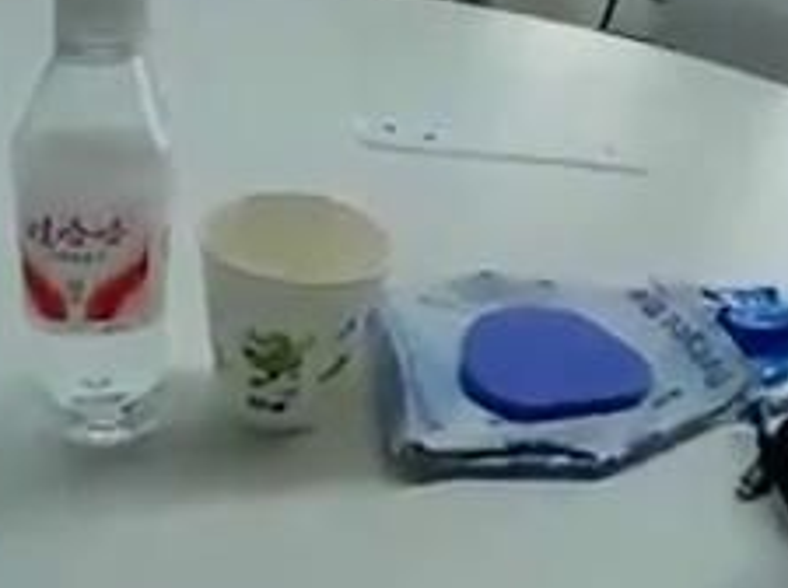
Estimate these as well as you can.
To place the paper cup at the bottle, the robot would have to move it horizontally to the left in the image.
The way the paper cup must go, vertically in the frame, to land at the bottle is up.
Pushing the bottle to the paper cup moves it, in depth from the camera, farther
